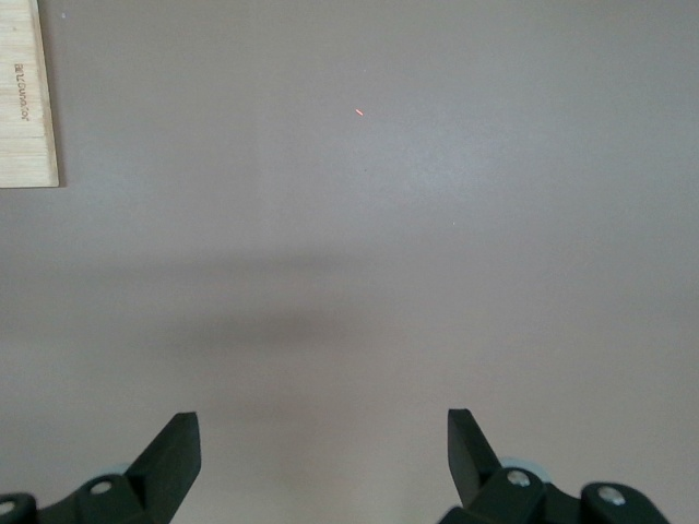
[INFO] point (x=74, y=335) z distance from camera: 0.61 meters
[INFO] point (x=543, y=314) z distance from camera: 0.59 meters
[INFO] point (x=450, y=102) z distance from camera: 0.55 meters
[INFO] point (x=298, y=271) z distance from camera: 0.59 meters
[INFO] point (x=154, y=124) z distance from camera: 0.56 meters
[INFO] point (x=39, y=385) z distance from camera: 0.62 meters
